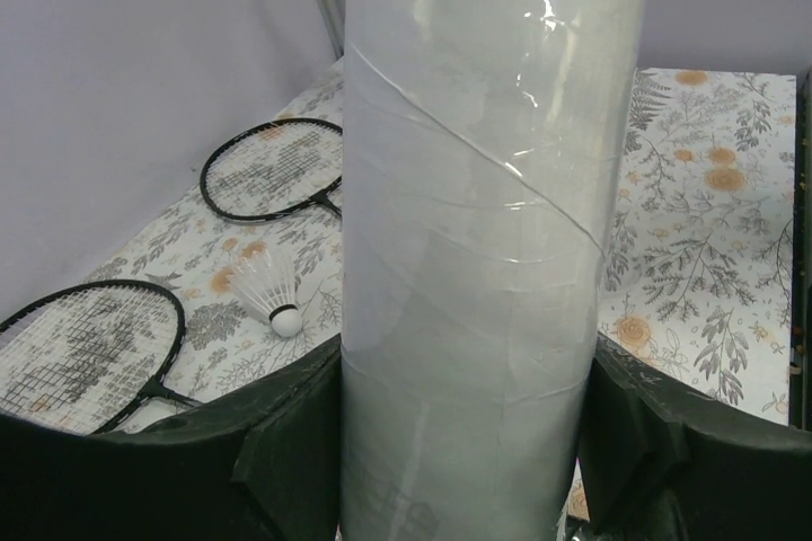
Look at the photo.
Q1. With image x growing to the right, if the target is the long white tube and the gripper is at the white shuttlecock, is the error (target x minus gripper x) negative or positive?
A1. Positive.

Q2. An arm moving in from the image's left side grabs the first object it reaches horizontally. Which is it, the white shuttlecock or the long white tube?
A2. The white shuttlecock.

Q3. Of the statements the white shuttlecock is nearer or the long white tube is nearer, regarding closeness to the lens, which one is an error?
A3. The white shuttlecock is nearer.

